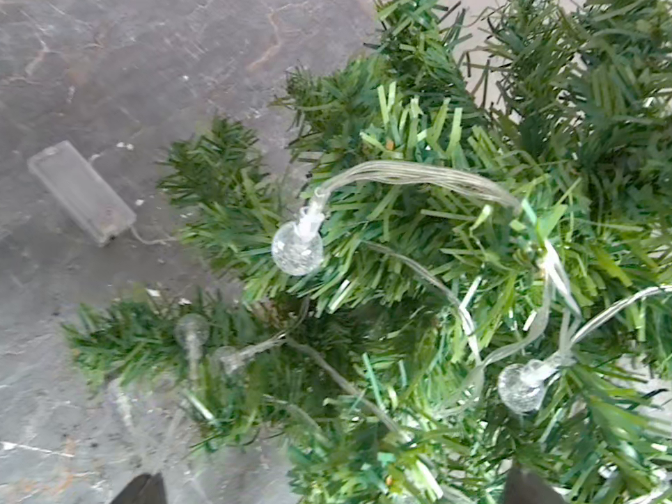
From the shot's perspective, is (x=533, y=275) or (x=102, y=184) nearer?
(x=533, y=275)

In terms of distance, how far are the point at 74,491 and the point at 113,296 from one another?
0.123 m

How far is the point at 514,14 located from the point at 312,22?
48.3 centimetres

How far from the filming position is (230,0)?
22.11 inches

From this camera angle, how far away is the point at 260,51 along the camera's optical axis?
21.88 inches

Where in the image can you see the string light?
(426, 179)

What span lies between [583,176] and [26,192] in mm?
367

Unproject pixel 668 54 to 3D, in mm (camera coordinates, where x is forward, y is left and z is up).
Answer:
(154, -111, 62)

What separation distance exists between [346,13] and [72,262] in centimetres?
53.2

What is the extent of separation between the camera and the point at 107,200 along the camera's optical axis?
378 mm

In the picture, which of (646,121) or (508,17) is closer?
(646,121)

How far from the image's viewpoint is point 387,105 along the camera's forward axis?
14.7 cm

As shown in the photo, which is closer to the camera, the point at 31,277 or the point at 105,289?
the point at 31,277

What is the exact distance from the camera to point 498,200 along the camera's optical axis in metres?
0.121

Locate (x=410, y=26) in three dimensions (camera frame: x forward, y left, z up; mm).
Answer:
(193, -31, 88)

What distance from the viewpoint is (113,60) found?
436 mm

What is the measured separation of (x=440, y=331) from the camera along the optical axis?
15.9 cm

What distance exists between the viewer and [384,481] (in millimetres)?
141
